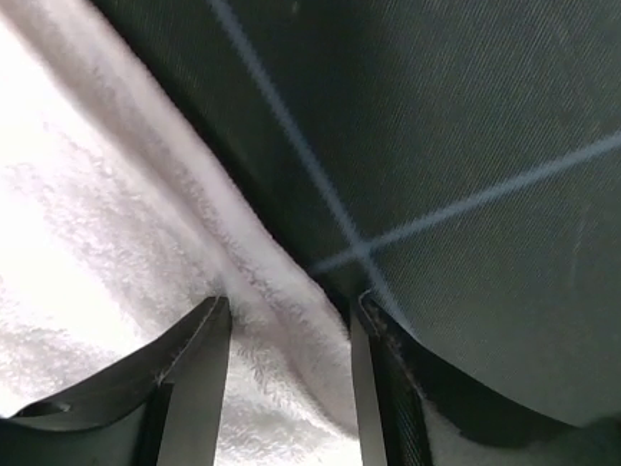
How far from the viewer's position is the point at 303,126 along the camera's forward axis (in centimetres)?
12.9

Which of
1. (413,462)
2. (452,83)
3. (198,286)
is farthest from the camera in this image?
(198,286)

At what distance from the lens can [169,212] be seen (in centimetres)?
13.5

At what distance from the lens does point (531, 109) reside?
0.122 m

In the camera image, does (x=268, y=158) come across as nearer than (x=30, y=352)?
Yes

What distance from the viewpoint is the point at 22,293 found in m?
0.147

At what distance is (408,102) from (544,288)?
2.32 inches

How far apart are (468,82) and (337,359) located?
76mm

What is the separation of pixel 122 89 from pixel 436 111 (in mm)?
70

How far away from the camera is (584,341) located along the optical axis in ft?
0.480

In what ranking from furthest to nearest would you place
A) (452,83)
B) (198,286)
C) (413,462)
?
1. (198,286)
2. (452,83)
3. (413,462)

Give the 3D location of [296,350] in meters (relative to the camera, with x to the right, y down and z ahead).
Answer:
(-0.004, 0.031, 0.149)

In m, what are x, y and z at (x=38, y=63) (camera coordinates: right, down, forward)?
(-0.060, -0.037, 0.122)

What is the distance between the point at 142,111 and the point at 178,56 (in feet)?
0.049

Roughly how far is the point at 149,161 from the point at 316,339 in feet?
0.202

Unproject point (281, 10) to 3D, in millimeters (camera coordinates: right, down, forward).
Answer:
(-6, -46, 118)

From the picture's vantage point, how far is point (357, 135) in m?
0.128

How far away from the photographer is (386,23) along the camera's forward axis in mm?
117

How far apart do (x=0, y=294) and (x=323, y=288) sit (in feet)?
0.285

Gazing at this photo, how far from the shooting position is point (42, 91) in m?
0.125

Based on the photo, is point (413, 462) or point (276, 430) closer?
point (413, 462)

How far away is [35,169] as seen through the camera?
13.2cm

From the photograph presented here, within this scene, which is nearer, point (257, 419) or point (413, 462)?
point (413, 462)
